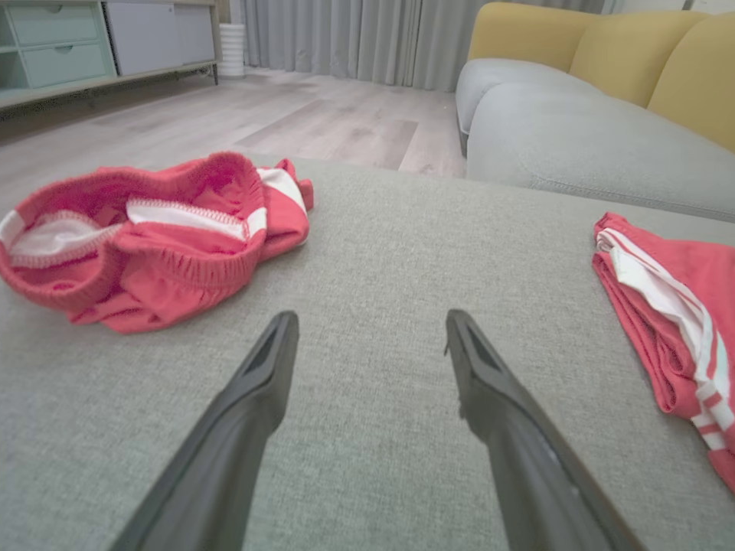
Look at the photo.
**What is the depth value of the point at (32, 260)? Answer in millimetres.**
192mm

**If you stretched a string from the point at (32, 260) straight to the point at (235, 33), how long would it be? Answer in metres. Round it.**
3.24m

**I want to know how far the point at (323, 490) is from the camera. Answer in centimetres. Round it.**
14cm

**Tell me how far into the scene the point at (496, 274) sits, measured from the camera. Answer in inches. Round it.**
10in

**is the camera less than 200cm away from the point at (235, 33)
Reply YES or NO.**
NO

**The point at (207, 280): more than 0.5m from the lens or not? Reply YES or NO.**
NO

